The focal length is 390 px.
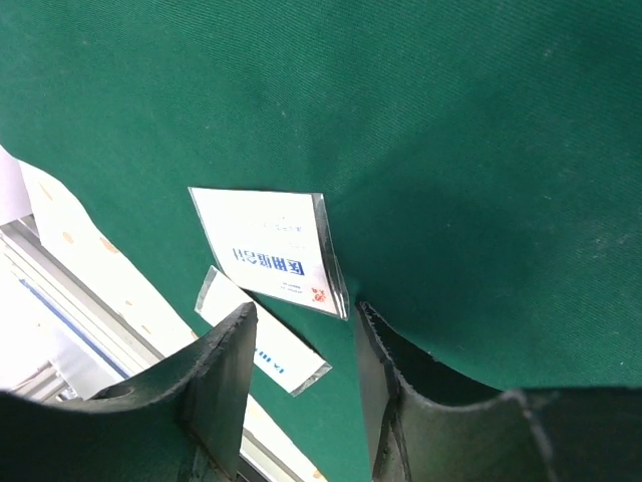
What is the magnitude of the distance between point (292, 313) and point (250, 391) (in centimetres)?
9.6

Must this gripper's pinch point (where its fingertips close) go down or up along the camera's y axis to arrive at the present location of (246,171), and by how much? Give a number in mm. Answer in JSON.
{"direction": "up", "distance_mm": 51}

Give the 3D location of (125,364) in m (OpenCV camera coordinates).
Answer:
(-0.186, 0.111, 0.358)

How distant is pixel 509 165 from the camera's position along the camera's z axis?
0.093 meters

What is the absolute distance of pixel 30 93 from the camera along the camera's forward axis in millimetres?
197

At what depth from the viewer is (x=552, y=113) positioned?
0.083m

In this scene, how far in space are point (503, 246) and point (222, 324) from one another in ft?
0.278

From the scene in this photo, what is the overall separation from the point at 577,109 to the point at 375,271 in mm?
74

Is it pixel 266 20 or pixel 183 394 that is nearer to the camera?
pixel 183 394

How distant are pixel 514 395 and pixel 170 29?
143mm

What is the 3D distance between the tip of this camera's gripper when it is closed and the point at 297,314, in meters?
0.025

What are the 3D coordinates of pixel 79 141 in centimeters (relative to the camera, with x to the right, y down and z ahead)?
(-12.5, -5.2, 19.5)

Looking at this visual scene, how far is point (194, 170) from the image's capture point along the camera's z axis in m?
0.159

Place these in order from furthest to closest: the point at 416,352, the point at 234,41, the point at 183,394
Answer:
the point at 234,41, the point at 416,352, the point at 183,394

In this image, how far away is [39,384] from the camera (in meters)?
0.539

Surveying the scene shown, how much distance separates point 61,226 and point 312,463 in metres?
0.238

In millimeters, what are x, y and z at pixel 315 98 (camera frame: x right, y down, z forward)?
(-3, -42, 112)

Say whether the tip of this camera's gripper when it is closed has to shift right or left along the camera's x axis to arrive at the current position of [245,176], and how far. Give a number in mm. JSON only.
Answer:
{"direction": "left", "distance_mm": 22}

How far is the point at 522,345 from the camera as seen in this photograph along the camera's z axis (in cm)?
11.7

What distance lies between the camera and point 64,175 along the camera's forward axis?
22.5 cm

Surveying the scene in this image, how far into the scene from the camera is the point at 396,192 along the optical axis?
11.4 cm

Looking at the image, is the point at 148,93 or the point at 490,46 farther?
the point at 148,93

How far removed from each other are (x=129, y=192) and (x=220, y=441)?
0.476 feet

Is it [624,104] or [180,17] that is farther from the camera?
[180,17]

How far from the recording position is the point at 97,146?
190 mm

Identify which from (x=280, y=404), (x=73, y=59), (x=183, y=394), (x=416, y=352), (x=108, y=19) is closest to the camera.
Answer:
(x=183, y=394)

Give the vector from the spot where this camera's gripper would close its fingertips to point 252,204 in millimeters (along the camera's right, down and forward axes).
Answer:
(-20, -40, 1)
